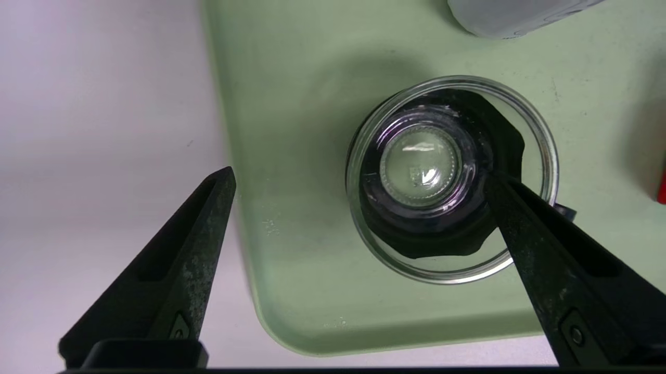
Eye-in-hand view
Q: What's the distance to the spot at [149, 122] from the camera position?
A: 16.4 cm
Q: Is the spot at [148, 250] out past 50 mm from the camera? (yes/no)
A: yes
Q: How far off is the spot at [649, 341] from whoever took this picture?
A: 6.2 cm
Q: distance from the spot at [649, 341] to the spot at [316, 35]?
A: 15.1 cm
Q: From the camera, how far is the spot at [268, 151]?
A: 16.6 cm
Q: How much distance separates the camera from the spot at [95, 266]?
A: 18.1 cm
